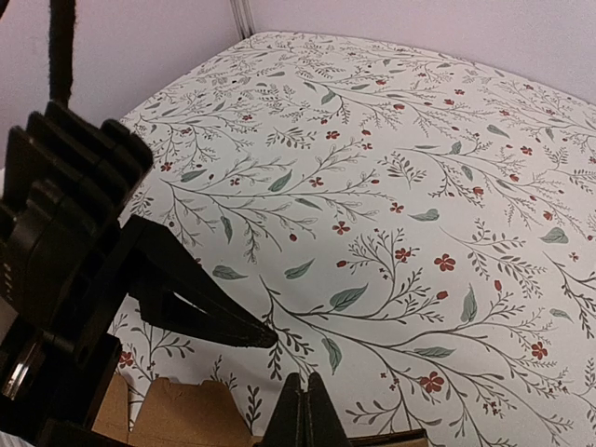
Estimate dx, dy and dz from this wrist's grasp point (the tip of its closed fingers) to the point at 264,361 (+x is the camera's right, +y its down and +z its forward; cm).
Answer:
(-2.5, 4.6, 11.5)

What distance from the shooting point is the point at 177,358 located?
0.216m

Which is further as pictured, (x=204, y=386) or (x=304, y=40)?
(x=304, y=40)

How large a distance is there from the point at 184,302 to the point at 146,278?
37mm

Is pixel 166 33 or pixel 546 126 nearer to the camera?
pixel 546 126

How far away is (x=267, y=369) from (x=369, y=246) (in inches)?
4.96

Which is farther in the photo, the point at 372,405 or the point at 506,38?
the point at 506,38

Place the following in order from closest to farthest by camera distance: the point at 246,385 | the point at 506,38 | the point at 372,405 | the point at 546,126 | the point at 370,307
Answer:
the point at 372,405, the point at 246,385, the point at 370,307, the point at 546,126, the point at 506,38

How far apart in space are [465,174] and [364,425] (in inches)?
9.81

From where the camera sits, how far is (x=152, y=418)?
0.186m

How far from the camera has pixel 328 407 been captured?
0.071 m

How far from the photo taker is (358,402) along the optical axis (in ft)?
0.595

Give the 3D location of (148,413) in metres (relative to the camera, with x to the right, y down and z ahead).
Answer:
(-0.112, 0.143, 0.189)

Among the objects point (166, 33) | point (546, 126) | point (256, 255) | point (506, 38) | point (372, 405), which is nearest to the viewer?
point (372, 405)

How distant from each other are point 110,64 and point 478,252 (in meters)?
0.649

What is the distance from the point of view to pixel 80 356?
0.091 m

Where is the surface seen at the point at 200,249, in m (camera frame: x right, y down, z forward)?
(-0.090, 0.025, 0.281)

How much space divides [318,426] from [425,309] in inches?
6.94

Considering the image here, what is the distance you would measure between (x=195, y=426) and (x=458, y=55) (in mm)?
645

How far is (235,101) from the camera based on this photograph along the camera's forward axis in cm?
45.2

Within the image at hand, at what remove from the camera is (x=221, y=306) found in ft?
0.436

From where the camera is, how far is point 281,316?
22.9cm

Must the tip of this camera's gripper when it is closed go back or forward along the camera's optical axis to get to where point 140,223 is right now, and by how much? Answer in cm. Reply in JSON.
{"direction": "forward", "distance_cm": 3.6}

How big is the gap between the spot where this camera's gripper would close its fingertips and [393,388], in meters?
0.123

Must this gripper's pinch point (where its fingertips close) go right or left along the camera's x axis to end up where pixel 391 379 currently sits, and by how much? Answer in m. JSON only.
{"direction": "right", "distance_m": 0.060}

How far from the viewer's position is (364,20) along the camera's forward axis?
1.751 ft

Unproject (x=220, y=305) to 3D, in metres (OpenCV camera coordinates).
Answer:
(-0.035, 0.037, 0.133)
